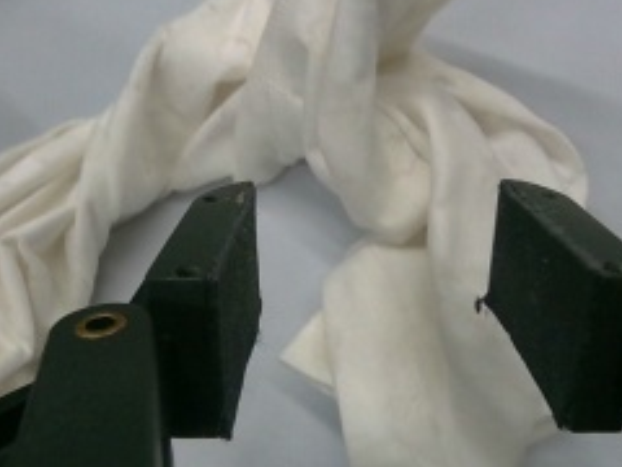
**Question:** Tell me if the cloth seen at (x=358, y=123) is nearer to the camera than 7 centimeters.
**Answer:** No

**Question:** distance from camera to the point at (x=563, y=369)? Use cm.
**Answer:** About 7.8 centimeters

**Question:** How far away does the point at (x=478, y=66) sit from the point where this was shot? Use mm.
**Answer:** About 210 millimeters

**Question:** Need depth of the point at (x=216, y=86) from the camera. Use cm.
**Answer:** About 20.9 centimeters

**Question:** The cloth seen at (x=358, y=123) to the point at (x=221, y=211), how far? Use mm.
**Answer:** About 75 millimeters

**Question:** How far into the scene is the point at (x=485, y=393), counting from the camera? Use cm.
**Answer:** About 14.4 centimeters

